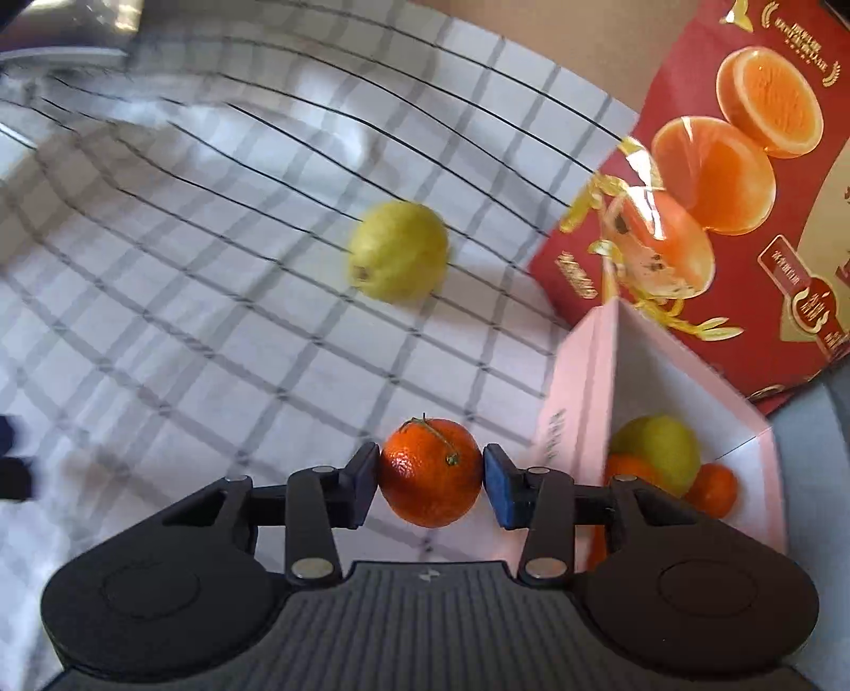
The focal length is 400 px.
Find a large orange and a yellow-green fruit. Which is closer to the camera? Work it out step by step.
Large orange: pixel (432, 466), depth ≈ 11.5 cm
Yellow-green fruit: pixel (399, 243), depth ≈ 20.6 cm
Compare the depths: 11.5 < 20.6
Answer: large orange
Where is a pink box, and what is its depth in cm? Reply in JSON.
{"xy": [659, 372], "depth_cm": 24.2}
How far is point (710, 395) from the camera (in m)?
0.24
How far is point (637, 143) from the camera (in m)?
0.21
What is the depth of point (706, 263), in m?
0.20
